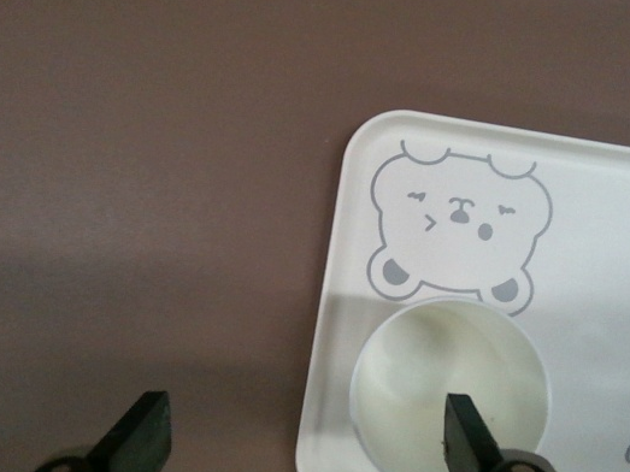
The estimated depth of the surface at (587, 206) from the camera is 259 mm.
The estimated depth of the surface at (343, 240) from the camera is 260 mm.
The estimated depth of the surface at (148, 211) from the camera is 270 mm.
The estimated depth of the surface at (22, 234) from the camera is 272 mm.
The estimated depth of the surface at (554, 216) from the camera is 259 mm.
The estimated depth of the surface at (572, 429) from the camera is 249 mm.
